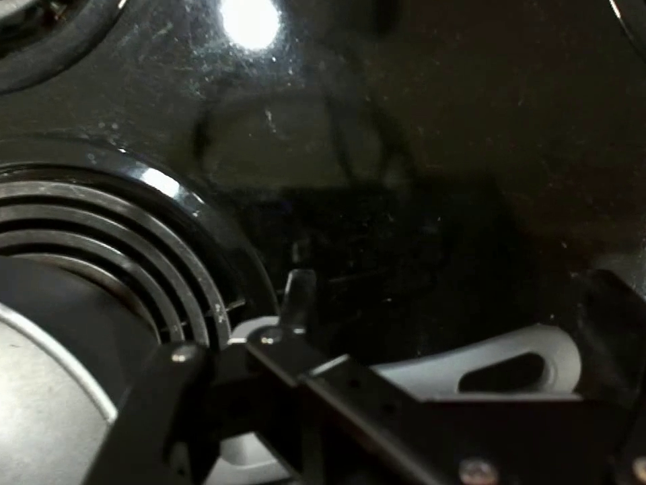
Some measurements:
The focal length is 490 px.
Of the two, the spot at <394, 411> and the spot at <341, 327>, the farther is the spot at <341, 327>.
From the coil at <68, 203> to the spot at <342, 412> it is 220 mm.
Of the two, the spot at <82, 446> and the spot at <342, 412>, the one nearest the camera is the spot at <342, 412>.
The estimated depth of the coil at <68, 203> from the camera is 256 mm.
Relative to the camera, the spot at <548, 116> sits at a depth of 266 mm.
Relative to the camera, the spot at <478, 312> sits at a depth of 274 mm.
Measured point to point, the spot at <130, 310> and the spot at <394, 411> are 202 mm apart.
